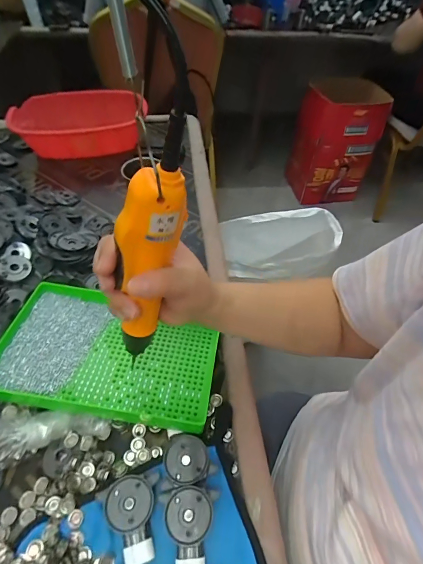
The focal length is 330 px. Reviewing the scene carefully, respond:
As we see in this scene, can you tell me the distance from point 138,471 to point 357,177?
213.2 centimetres

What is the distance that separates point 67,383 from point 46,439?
0.189ft

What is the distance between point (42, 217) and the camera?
0.517 m

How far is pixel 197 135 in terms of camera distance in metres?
0.782

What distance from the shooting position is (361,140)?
188.2 centimetres

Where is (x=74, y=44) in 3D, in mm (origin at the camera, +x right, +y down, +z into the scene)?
(-432, -753, 1051)

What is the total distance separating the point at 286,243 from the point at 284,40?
5.026ft

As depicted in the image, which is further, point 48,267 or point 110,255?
point 48,267

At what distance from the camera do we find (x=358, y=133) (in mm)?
1851

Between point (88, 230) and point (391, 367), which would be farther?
point (88, 230)

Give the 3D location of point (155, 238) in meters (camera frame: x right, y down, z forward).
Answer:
(-0.037, -0.029, 0.218)

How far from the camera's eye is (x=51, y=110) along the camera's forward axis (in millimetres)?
784

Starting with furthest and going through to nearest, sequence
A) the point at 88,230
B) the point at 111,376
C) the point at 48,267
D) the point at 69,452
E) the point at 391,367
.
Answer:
the point at 88,230, the point at 48,267, the point at 111,376, the point at 69,452, the point at 391,367

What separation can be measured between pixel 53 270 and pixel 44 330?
0.105 meters

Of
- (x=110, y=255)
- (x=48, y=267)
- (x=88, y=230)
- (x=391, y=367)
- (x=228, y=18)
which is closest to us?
(x=110, y=255)

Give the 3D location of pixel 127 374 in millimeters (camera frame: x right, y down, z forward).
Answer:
(-97, 108, 384)

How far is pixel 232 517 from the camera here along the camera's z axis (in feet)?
1.012

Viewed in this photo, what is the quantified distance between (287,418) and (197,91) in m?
1.223

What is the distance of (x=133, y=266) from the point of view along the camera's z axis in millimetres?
236

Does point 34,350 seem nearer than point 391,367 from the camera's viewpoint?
No

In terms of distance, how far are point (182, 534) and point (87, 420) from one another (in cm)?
15.0

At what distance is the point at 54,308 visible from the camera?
0.424 meters

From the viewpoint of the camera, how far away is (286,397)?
59.6 centimetres
